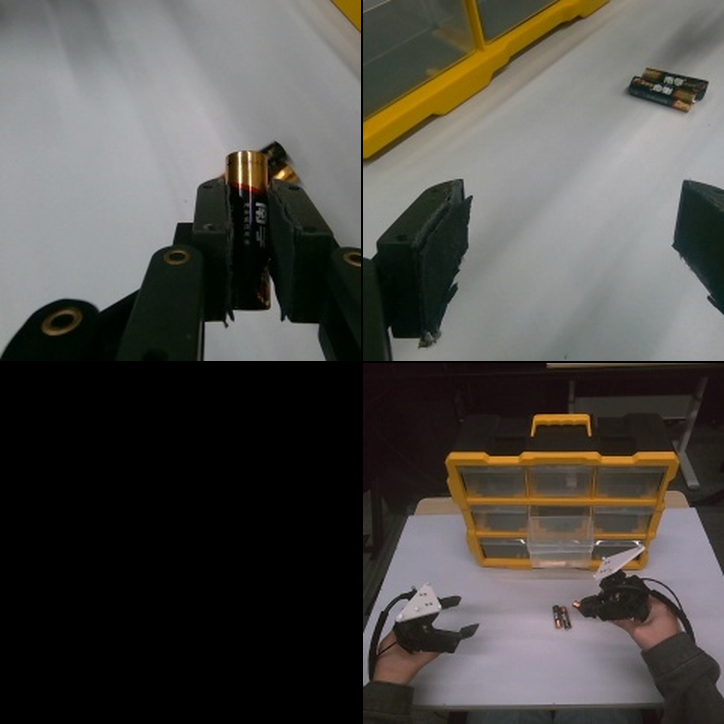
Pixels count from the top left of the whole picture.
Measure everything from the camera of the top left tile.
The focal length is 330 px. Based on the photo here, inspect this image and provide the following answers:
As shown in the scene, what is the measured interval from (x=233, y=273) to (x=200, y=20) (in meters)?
0.239

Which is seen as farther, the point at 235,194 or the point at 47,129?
the point at 47,129

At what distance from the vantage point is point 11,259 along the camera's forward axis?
0.701ft

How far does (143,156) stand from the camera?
22.5 cm

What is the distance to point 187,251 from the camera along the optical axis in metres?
0.072

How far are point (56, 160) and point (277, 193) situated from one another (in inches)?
7.35

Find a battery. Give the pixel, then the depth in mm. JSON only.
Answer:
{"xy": [250, 218], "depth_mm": 96}

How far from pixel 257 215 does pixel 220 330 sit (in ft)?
0.323

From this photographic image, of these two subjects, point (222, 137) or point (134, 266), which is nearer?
point (134, 266)

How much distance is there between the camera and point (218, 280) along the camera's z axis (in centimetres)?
7.6

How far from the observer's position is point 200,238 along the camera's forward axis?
7.5cm

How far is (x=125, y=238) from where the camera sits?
7.99 inches

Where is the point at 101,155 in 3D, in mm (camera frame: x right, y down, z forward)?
(-54, -17, 233)

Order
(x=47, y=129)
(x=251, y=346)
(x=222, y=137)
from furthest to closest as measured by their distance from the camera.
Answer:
(x=47, y=129) → (x=222, y=137) → (x=251, y=346)

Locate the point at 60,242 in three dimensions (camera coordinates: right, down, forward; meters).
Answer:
(-0.073, 0.039, 0.212)

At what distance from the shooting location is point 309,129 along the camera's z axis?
0.671 feet

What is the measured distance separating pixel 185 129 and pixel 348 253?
171 millimetres

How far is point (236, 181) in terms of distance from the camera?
106mm
